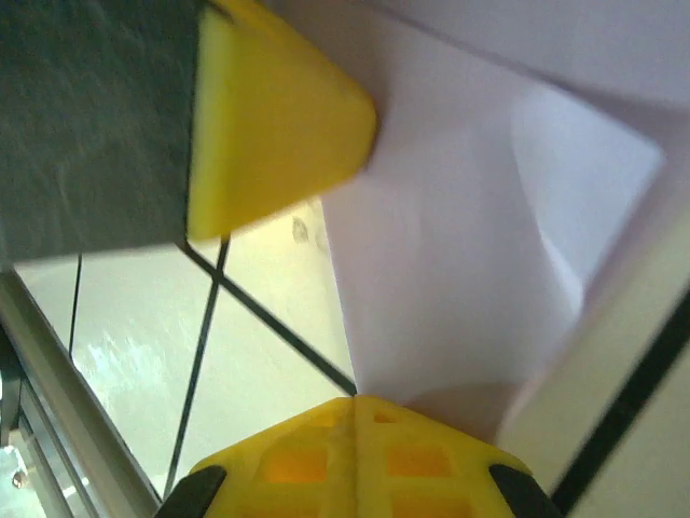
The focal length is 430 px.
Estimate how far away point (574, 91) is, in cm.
6.5
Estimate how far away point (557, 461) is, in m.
0.070
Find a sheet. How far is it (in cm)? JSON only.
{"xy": [442, 271], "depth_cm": 8.1}
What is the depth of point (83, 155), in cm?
6.1
